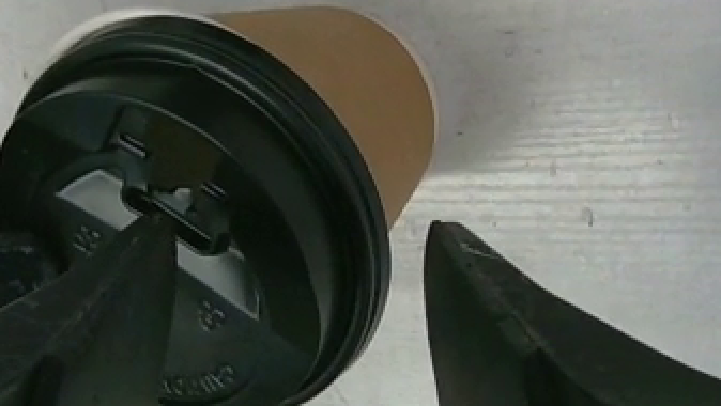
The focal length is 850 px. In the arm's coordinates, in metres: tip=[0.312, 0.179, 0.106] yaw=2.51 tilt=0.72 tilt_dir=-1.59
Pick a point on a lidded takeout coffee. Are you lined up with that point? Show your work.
Lidded takeout coffee: at (221, 231)
Going straight down, the gripper lands at: (295, 237)
Gap right in the picture ≈ -0.013 m
Gap up in the picture ≈ 0.001 m
Picture right, in the arm's axes = (cos(yaw), sin(yaw)) = (cos(2.51), sin(2.51)) = (-0.807, 0.590)
Picture up, in the arm's axes = (-sin(yaw), cos(yaw)) = (-0.590, -0.807)
Move = gap right × picture right + gap up × picture up = -0.013 × (-0.807, 0.590) + 0.001 × (-0.590, -0.807) = (0.010, -0.008) m
New position = tip + move = (0.312, 0.179) + (0.010, -0.008) = (0.322, 0.171) m
Distance to move = √(0.010² + (-0.008)²) = 0.013 m
Lined up (within 0.02 m)? 0.013 < 0.02, so yes
